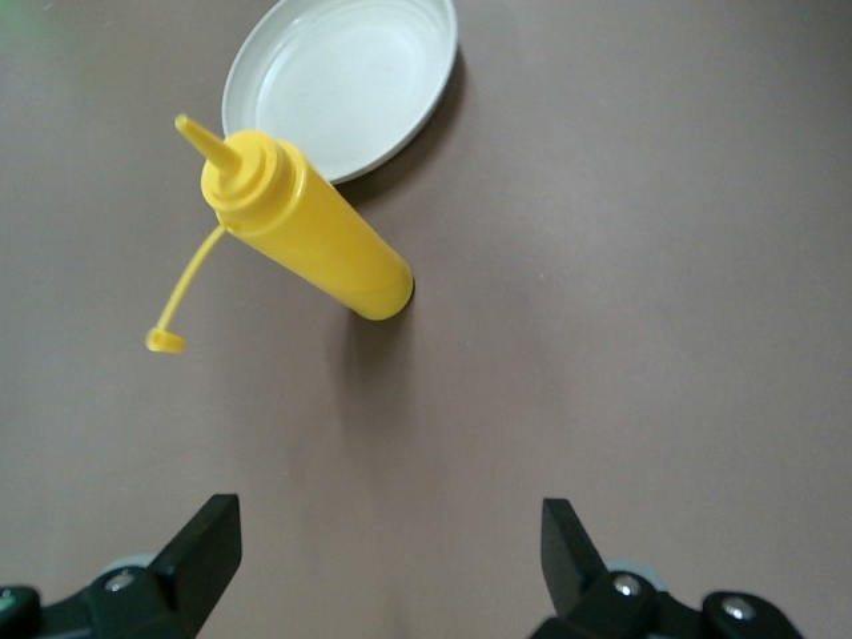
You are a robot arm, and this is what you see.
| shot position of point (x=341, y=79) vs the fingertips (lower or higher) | higher |
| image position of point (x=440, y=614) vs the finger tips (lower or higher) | lower |
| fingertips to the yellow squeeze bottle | 53 millimeters to the left / 104 millimeters up / 59 millimeters forward |
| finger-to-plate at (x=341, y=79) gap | 352 millimeters |
